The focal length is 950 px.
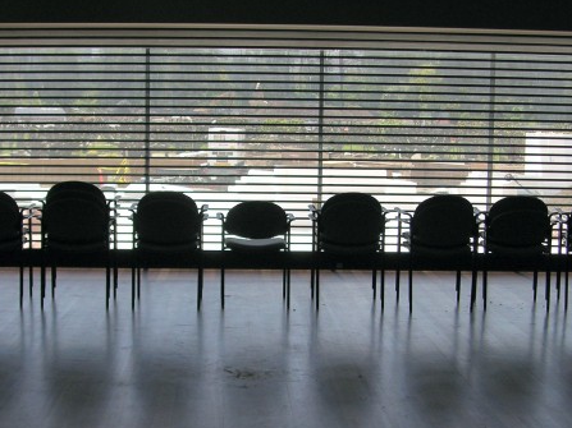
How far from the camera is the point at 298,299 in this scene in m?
8.51

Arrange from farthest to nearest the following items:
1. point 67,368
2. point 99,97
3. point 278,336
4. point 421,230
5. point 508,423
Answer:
point 99,97 → point 421,230 → point 278,336 → point 67,368 → point 508,423

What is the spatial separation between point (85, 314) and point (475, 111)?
4.93 meters

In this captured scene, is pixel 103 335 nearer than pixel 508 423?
No

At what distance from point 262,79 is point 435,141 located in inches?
77.6

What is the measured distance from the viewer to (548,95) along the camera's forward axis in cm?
1040

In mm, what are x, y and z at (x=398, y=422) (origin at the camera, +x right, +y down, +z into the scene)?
(587, 1088, 4935)

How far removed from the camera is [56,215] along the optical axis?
26.3 feet

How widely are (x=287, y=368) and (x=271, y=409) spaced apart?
0.92 meters

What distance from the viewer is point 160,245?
26.6ft

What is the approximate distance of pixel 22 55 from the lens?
10078mm

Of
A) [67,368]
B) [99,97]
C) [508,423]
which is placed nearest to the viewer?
[508,423]

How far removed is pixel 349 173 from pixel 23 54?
3.72 meters

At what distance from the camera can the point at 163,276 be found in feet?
32.1

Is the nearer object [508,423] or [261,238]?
[508,423]

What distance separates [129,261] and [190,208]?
2.44 metres

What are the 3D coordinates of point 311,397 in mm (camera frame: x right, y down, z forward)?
(145, 1048, 5360)

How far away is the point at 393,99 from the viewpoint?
403 inches

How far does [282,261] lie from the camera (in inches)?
405

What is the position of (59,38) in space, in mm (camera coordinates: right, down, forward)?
(-2374, -1836, 9911)

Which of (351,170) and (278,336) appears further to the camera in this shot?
(351,170)

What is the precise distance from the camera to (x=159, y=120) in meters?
10.1

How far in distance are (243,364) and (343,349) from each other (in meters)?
0.84
